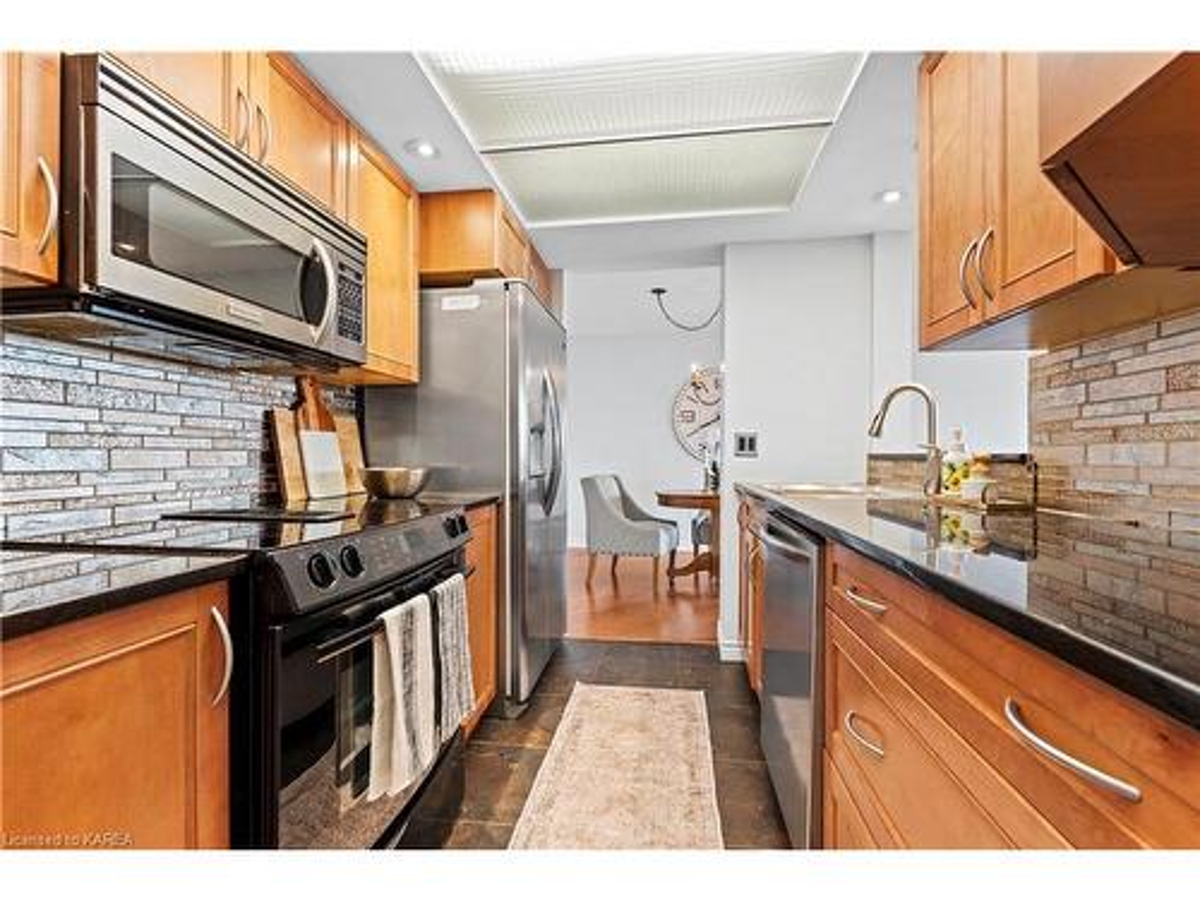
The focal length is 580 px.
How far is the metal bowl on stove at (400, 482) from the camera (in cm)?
204.5
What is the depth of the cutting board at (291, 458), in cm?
193.5
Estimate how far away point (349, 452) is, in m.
2.299
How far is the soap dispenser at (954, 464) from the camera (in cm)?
181.9
